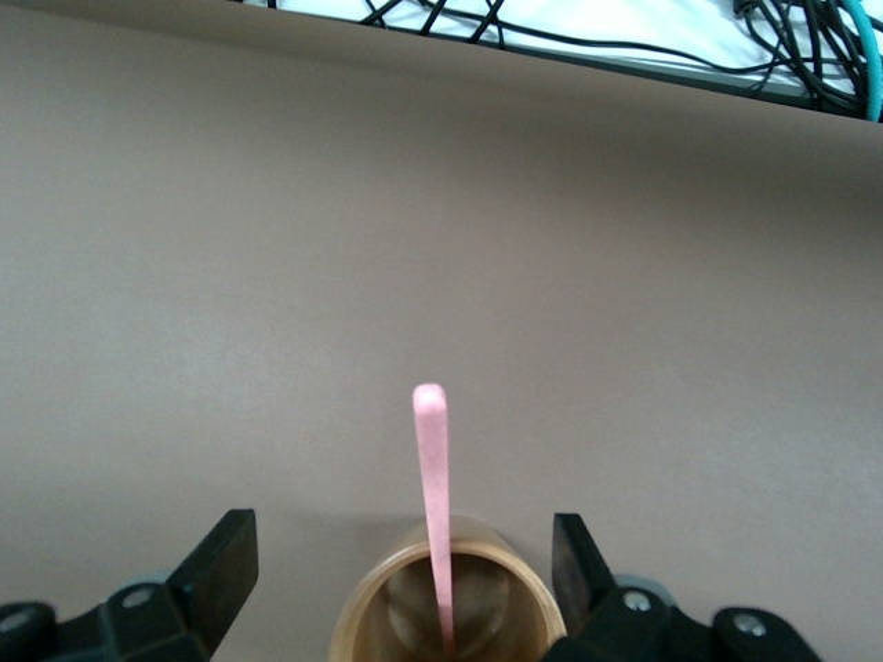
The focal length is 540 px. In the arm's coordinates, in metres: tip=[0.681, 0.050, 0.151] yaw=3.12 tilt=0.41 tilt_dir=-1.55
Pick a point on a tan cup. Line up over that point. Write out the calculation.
Tan cup: pixel (494, 610)
Where the gripper would land: (430, 510)
Offset right in the image: about 0.035 m
Offset up in the image: about -0.052 m
Image right, in the arm's axes = (cos(yaw), sin(yaw)) = (cos(3.12), sin(3.12)) = (-1.000, 0.022)
Image up, in the arm's axes = (-sin(yaw), cos(yaw)) = (-0.022, -1.000)
Move = offset right * image right + offset up * image up = 0.035 * (-1.000, 0.022) + (-0.052) * (-0.022, -1.000) = (-0.034, 0.053) m
Goal = tip + move = (0.681, 0.050) + (-0.034, 0.053) = (0.647, 0.103) m
Length of the move = sqrt((-0.034)^2 + 0.053^2) = 0.063 m
Already lined up (within 0.02 m)? 0.063 >= 0.02, so no
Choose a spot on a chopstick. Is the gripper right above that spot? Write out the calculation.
Chopstick: pixel (433, 483)
Where the gripper would land: (430, 510)
Offset right in the image: about 0.008 m
Offset up in the image: about 0.013 m
Image right, in the arm's axes = (cos(yaw), sin(yaw)) = (cos(3.12), sin(3.12)) = (-1.000, 0.022)
Image up, in the arm's axes = (-sin(yaw), cos(yaw)) = (-0.022, -1.000)
Move = offset right * image right + offset up * image up = 0.008 * (-1.000, 0.022) + 0.013 * (-0.022, -1.000) = (-0.008, -0.013) m
Goal = tip + move = (0.681, 0.050) + (-0.008, -0.013) = (0.673, 0.037) m
Length of the move = sqrt((-0.008)^2 + (-0.013)^2) = 0.015 m
Lined up (within 0.02 m)? 0.015 < 0.02, so yes
